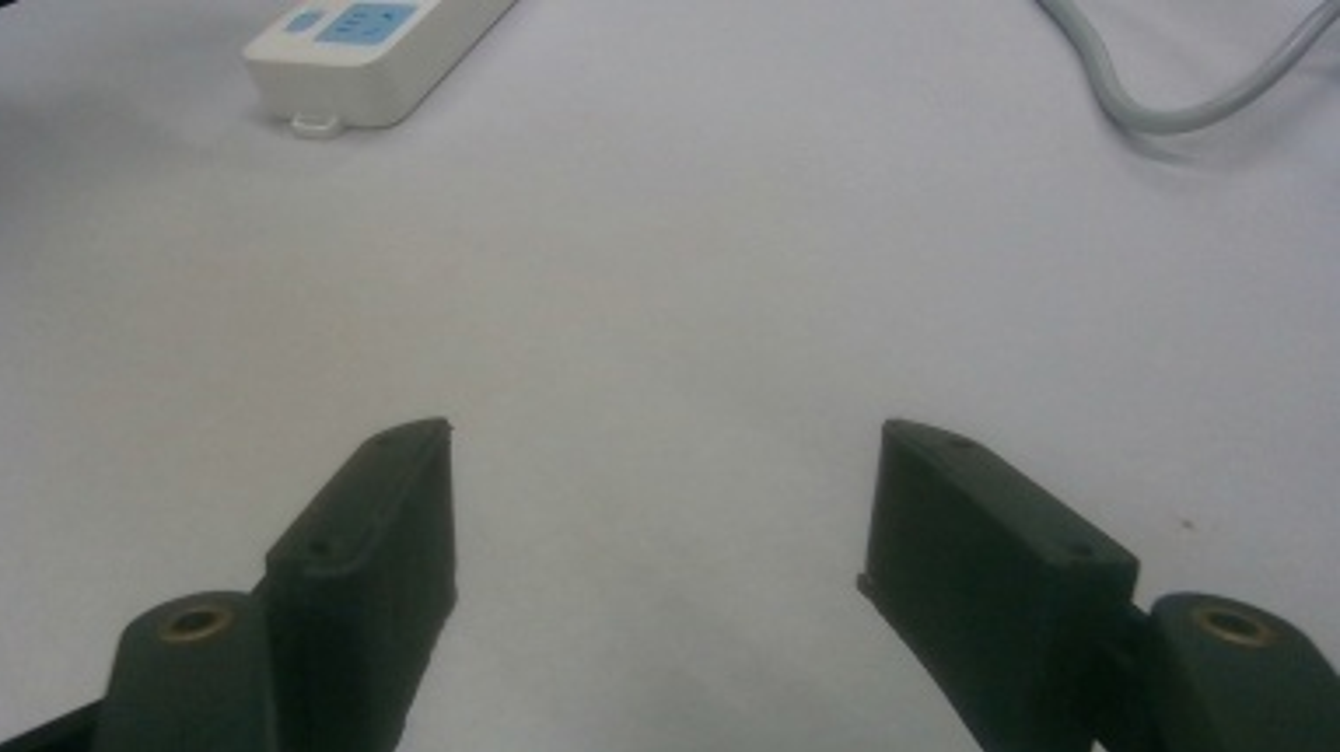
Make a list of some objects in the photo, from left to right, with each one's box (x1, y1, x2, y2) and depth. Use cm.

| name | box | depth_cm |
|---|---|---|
| white remote control | [245, 0, 514, 136] | 29.6 |
| gray cable | [1036, 0, 1340, 133] | 26.6 |

